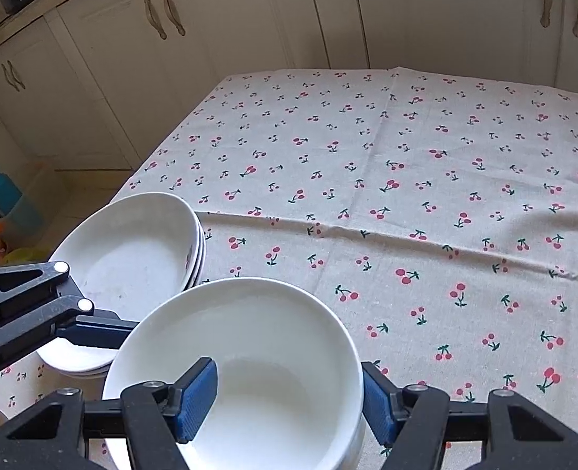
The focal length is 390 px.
So which is further, the spot at pixel column 70, row 57 or the spot at pixel column 311, row 141?
Answer: the spot at pixel column 70, row 57
How far is the spot at pixel column 541, row 114 from me, looking through this camera?
Answer: 36.7 centimeters
Report the point-to-point distance between the spot at pixel column 70, row 57 and the spot at pixel column 470, row 350.
Answer: 129.6 centimeters
The spot at pixel column 356, row 291 or the spot at pixel column 19, row 65, which one's closer?
Answer: the spot at pixel column 356, row 291
Give me the depth of the spot at pixel column 231, row 197.
Answer: 39.3 centimeters
What's the depth to the spot at pixel column 470, row 350?
Answer: 22.7 centimeters
If you measured straight from the spot at pixel column 19, row 65 to the spot at pixel column 356, row 291 with a ruler, what would you get?
Answer: 149.9 centimeters
